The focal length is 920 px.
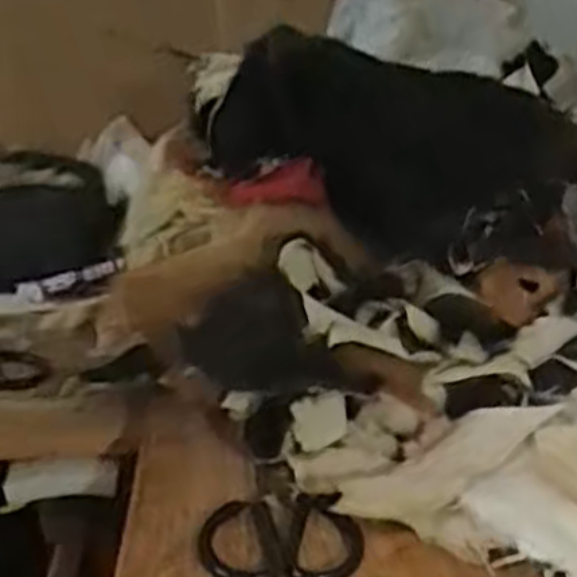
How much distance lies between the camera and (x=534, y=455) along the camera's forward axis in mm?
635

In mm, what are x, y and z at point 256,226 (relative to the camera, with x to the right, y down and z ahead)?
(-29, -58, 938)

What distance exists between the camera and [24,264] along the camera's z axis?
1.279m

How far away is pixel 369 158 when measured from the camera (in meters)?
1.113

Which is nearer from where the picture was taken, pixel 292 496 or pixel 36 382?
pixel 292 496

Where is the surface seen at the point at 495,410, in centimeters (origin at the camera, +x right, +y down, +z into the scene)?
(15.5, 9.1, 67.4)

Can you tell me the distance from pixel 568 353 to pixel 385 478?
0.613 ft

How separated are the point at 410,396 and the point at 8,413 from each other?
1.270 feet

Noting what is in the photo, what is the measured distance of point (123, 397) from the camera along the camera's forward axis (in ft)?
2.909

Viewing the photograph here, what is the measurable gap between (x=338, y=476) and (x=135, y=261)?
433 mm

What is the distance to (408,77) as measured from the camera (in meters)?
1.053

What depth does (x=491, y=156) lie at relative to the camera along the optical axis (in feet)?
3.743

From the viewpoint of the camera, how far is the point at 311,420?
0.724 m

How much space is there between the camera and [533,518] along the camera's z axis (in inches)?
23.74

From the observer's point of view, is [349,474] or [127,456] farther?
[127,456]

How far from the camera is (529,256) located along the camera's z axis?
775 mm

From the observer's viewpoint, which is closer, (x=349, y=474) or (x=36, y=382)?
(x=349, y=474)

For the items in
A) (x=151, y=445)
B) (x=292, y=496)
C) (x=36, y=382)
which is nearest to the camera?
(x=292, y=496)

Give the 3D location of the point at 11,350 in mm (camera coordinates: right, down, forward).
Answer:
(-291, 70, 1041)

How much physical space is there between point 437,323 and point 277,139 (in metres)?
0.367

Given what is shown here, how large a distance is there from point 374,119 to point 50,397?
46.5 centimetres

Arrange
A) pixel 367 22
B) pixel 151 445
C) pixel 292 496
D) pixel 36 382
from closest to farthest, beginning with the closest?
pixel 292 496 → pixel 151 445 → pixel 36 382 → pixel 367 22

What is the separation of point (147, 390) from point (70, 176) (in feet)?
1.926
